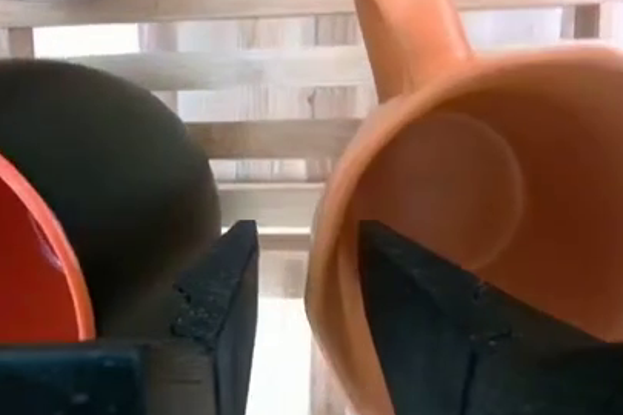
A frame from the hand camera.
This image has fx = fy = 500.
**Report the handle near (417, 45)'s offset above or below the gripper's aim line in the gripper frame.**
Up by 4.2 cm

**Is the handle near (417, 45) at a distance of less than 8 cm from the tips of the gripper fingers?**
Yes

